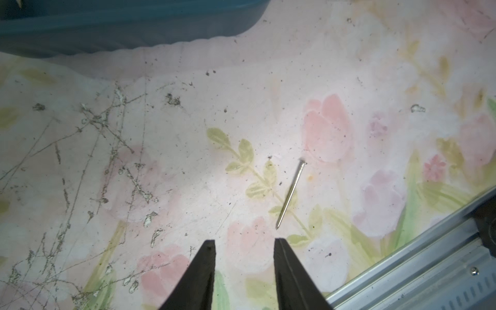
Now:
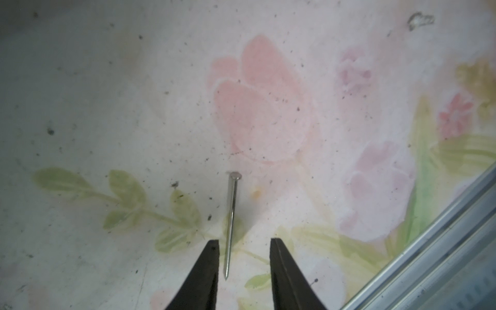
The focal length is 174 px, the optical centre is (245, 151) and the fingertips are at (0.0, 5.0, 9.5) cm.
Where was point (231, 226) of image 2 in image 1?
[291, 194]
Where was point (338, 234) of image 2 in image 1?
[351, 223]
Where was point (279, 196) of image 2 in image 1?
[322, 183]
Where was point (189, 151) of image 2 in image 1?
[283, 141]
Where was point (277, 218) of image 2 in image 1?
[317, 198]
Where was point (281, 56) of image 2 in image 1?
[342, 107]
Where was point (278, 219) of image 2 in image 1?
[317, 199]
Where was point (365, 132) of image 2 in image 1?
[379, 160]
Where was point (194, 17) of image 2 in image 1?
[307, 78]
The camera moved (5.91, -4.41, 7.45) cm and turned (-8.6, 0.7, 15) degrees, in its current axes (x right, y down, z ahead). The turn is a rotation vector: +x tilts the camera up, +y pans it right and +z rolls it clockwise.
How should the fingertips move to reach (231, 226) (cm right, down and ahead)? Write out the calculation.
Match in image 1: (291, 194)
Lens distortion: small
With the camera's turn undone = (291, 194) rotated by (8.6, -0.7, -15) degrees = (294, 155)
Disparity in y = 155 − 226 = -71 px
Pixels from centre = 155 − 151 = 4 px
Depth = (focal length × move down − pixels from centre × move ahead) ÷ disparity = (174 × (-4.41) − 4 × 7.45) ÷ (-71) = (-767.34 − 29.8) ÷ (-71) = -797.14 ÷ (-71) = 11.2 cm
Right of the camera ≈ -0.9 cm
Down from the camera ≈ 4.5 cm
From the fingertips = (right, down, depth) − fingertips = (-0.9, 4.5, 11.2) − (0.0, 5.0, 9.5) = (-0.9, -0.5, 1.7) cm
Between the fingers? no
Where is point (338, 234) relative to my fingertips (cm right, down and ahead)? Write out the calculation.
Match in image 1: (351, 223)
Lens distortion: small
With the camera's turn undone = (351, 223) rotated by (8.6, -0.7, -15) degrees = (355, 166)
Disparity in y = 166 − 234 = -68 px
Pixels from centre = 166 − 151 = 15 px
Depth = (focal length × move down − pixels from centre × move ahead) ÷ disparity = (174 × (-4.41) − 15 × 7.45) ÷ (-68) = (-767.34 − 111.75) ÷ (-68) = -879.09 ÷ (-68) = 12.9 cm
Right of the camera ≈ 6.9 cm
Down from the camera ≈ 5.8 cm
From the fingertips = (right, down, depth) − fingertips = (6.9, 5.8, 12.9) − (0.0, 5.0, 9.5) = (6.9, 0.8, 3.4) cm
Between the fingers? no
